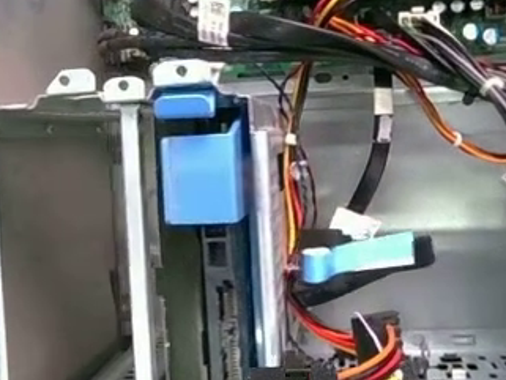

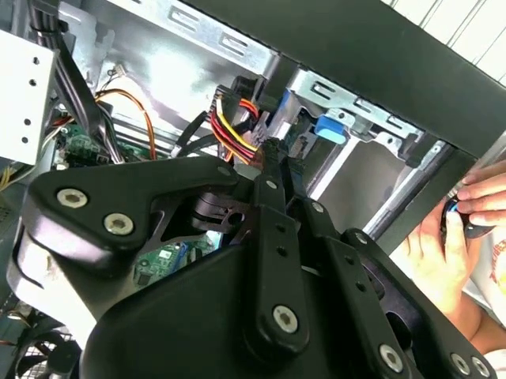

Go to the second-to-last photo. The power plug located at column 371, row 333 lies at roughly 215 millimeters from the camera.
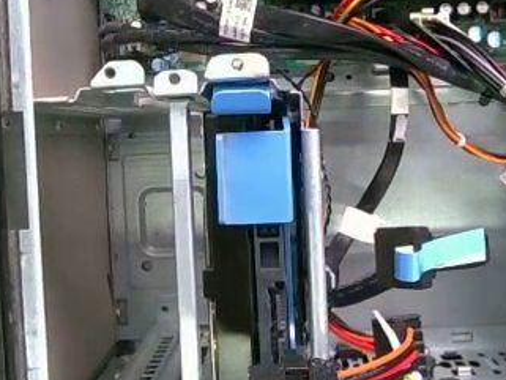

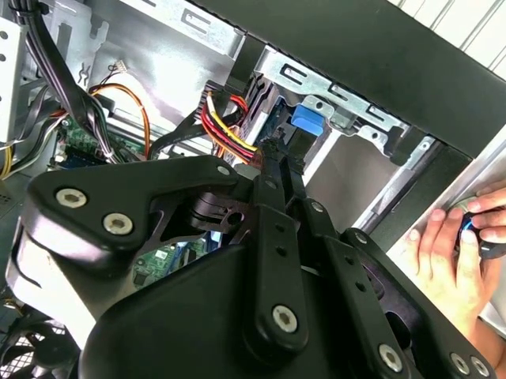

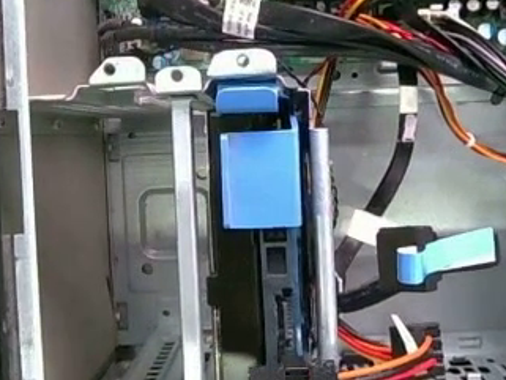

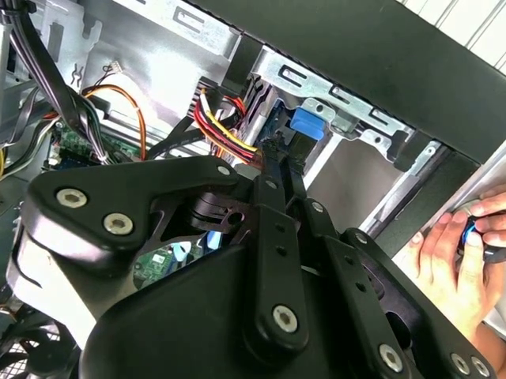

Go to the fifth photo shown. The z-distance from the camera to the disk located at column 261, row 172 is 168 millimeters.
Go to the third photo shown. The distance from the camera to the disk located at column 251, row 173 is 176 millimeters.
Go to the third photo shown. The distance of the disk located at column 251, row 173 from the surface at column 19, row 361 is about 81 millimeters.
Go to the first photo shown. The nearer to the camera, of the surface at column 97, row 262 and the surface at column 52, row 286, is the surface at column 52, row 286.
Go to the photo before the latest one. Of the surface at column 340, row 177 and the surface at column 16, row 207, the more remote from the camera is the surface at column 340, row 177.
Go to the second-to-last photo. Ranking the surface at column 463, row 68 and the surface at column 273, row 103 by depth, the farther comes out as the surface at column 463, row 68.
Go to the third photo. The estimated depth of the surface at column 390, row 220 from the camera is 333 millimeters.
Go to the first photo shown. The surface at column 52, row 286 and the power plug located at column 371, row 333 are 133 millimeters apart.
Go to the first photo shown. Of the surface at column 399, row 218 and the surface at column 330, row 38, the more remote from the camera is the surface at column 399, row 218.
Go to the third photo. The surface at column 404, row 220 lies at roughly 332 millimeters from the camera.
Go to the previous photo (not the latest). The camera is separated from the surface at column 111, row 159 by 323 millimeters.
